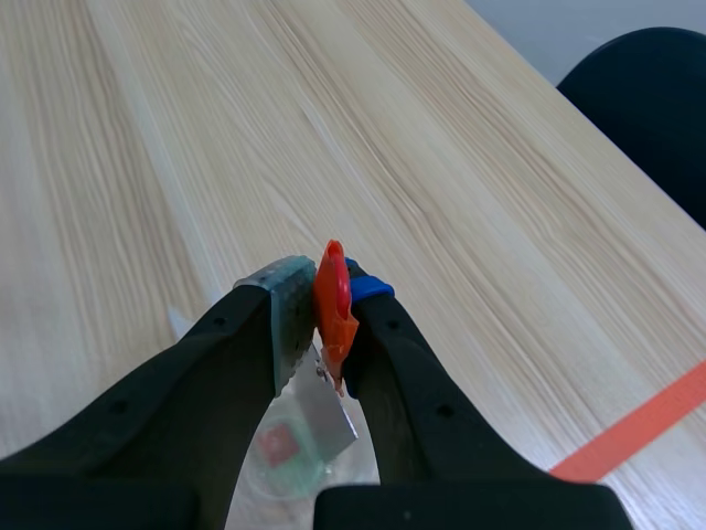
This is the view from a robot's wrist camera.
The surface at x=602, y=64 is 30 mm above the work surface.
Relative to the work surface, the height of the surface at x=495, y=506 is 234 mm.
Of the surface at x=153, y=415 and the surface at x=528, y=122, the surface at x=528, y=122 is lower.
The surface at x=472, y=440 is 221 mm above the work surface.
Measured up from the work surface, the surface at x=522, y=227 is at 0 mm.
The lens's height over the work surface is 283 mm.
